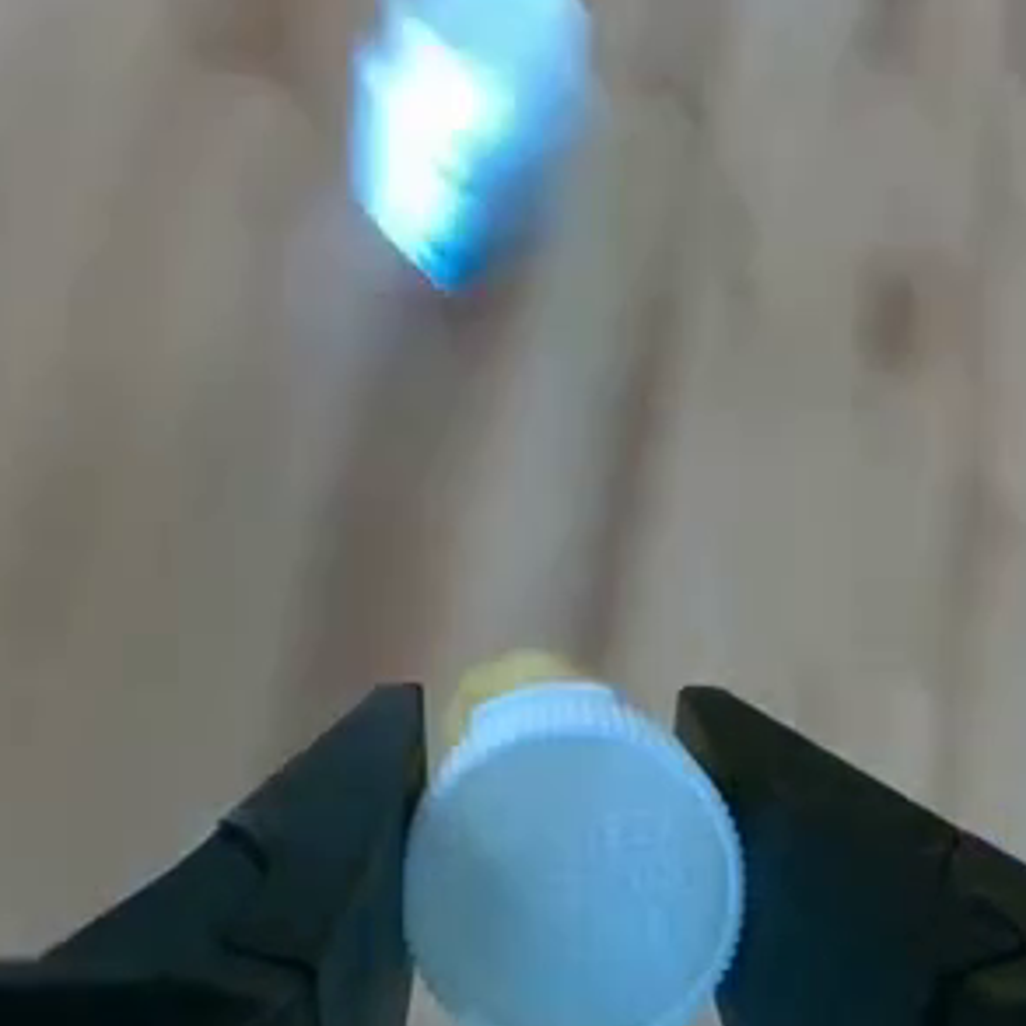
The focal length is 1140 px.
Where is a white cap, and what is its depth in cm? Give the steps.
Position in the image: (572, 877)
Edges: (414, 821), (741, 910)
Span in pixels = √((741 - 414)² + (910 - 821)²) = 339 px
Real span ≈ 2.5 cm
Distance from the camera = focal length · real span / span in pixels = 1140 · 2.5 / 339 = 8.4 cm
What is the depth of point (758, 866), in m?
0.084
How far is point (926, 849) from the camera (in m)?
0.073
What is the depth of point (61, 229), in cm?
32.2
